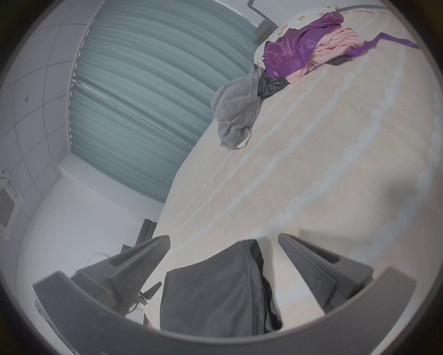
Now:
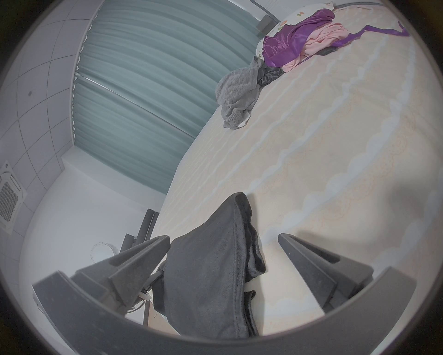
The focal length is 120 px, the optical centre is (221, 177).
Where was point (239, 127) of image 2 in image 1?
[238, 148]
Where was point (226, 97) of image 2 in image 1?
[223, 112]
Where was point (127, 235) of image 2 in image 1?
[124, 246]
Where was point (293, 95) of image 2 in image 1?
[305, 115]
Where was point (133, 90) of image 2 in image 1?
[130, 99]
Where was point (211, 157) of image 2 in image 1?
[208, 179]
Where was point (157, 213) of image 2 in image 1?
[155, 223]
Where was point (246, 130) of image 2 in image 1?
[247, 154]
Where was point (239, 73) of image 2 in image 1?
[238, 84]
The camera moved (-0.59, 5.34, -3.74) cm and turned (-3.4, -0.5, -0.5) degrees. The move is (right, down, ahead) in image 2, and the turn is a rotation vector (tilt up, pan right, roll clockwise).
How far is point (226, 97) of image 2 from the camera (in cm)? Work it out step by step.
Same point in image 1: (223, 112)
Lens distortion: too large to triangulate
Depth ≈ 32.1 cm
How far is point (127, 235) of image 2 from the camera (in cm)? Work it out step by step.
Same point in image 1: (124, 246)
Lens distortion: too large to triangulate
Depth ≈ 167.3 cm
